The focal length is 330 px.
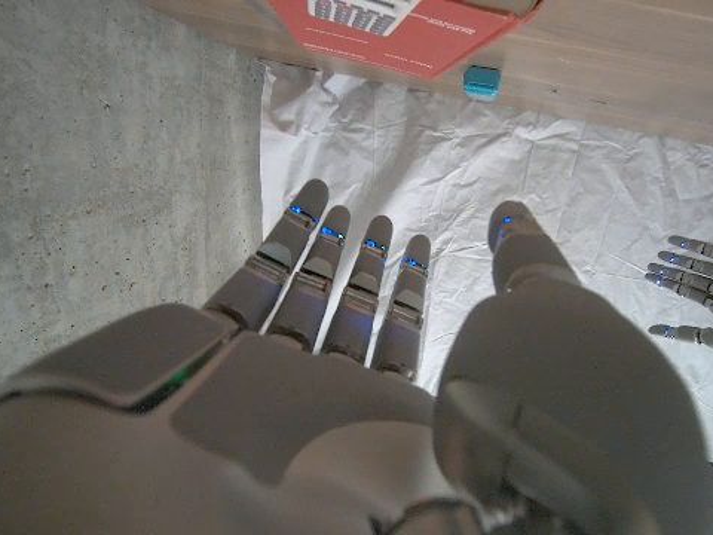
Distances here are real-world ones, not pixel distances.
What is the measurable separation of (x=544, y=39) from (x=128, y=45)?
0.577 meters

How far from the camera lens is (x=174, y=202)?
27.39 inches

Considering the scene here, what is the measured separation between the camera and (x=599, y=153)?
77.1cm

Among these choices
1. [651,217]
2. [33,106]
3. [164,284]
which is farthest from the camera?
[651,217]

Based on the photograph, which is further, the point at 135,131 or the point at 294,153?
the point at 294,153

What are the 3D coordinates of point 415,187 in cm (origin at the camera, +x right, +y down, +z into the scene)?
(16.1, -19.5, 86.8)

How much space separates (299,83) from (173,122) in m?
0.315

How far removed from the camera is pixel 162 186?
654 mm

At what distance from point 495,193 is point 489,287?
9.84 inches

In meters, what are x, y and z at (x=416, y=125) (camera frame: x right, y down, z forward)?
(0.157, -0.332, 0.831)

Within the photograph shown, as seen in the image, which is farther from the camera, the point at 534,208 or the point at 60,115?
the point at 534,208

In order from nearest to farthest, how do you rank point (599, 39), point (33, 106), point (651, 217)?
point (599, 39) < point (33, 106) < point (651, 217)

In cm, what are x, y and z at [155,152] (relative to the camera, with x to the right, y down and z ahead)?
(-34.9, -18.6, 62.3)

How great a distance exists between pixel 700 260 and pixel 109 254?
91.5cm

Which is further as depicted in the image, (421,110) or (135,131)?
(421,110)

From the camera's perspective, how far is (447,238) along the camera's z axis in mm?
906

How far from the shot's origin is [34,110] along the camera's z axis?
0.430 metres

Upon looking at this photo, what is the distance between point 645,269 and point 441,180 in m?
0.603

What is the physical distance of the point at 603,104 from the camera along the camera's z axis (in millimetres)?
524

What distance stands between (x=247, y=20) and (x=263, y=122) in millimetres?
318

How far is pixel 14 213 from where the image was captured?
1.398 ft

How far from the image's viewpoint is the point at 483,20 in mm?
188

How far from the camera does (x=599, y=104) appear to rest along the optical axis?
0.531 meters
